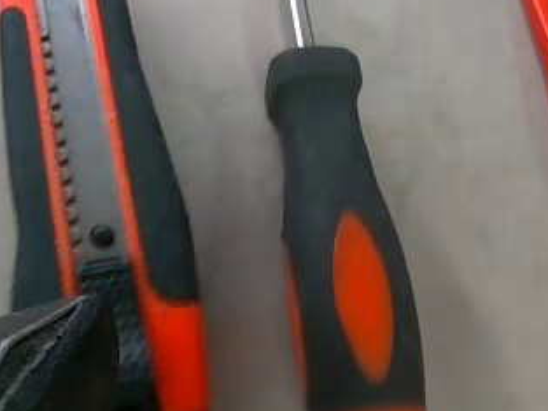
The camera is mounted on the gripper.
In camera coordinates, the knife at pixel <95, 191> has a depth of 0.142 m.
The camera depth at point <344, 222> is 0.140 m.
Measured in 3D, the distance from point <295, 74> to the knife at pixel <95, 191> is 0.052 m.
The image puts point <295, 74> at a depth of 0.160 m.
